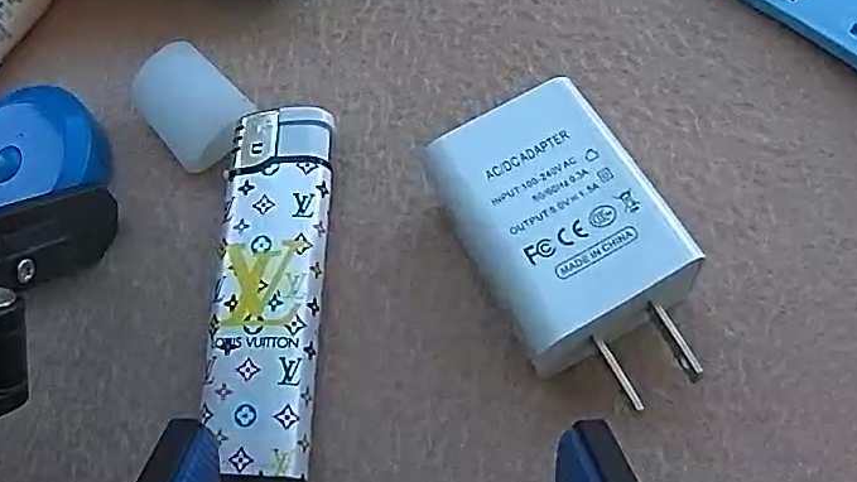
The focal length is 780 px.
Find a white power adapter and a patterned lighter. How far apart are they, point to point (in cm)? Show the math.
White power adapter: at (564, 226), depth: about 13.4 cm
Patterned lighter: at (268, 283), depth: about 15.4 cm
Offset in the image plane: about 5.6 cm
Depth offset = 15.4 - 13.4 = 2.0 cm
Total distance = sqrt(offset in the image plane^2 + depth offset^2) = sqrt(5.6^2 + 2.0^2) = 5.9 cm
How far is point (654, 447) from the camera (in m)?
0.136
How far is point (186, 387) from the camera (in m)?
0.160
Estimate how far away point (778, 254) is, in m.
0.146
